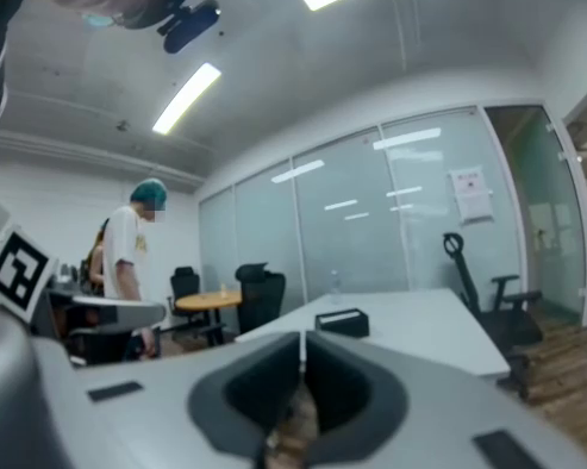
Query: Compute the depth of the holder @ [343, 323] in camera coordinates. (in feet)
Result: The camera is separated from the holder @ [343, 323] by 2.0 ft.
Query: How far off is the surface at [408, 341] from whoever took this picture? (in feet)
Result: The surface at [408, 341] appears at a camera distance of 1.6 ft.
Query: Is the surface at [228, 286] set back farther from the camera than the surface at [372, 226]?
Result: yes
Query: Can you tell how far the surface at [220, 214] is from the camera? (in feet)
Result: Seen from the camera, the surface at [220, 214] lies at a depth of 9.8 ft.
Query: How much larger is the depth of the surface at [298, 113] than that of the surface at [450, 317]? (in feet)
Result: From the camera, the surface at [298, 113] is more distant than the surface at [450, 317] by 5.5 ft.
